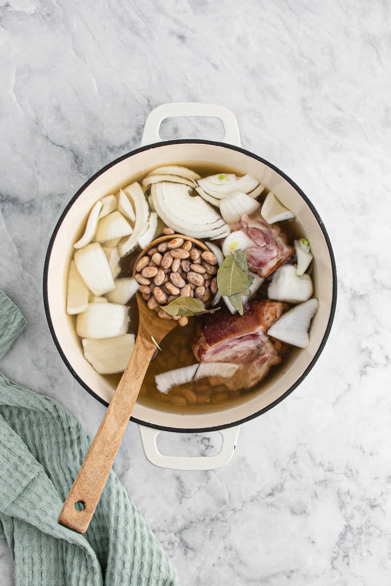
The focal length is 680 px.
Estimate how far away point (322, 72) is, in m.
0.704
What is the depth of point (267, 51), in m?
0.699
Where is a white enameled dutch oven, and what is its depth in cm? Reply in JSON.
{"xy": [119, 179], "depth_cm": 66.3}
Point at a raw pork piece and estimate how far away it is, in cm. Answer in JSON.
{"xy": [241, 342], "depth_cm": 66.8}
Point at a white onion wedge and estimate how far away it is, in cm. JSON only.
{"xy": [193, 374], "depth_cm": 67.8}
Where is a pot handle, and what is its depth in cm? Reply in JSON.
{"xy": [189, 461], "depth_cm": 63.8}
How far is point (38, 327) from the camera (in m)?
0.691
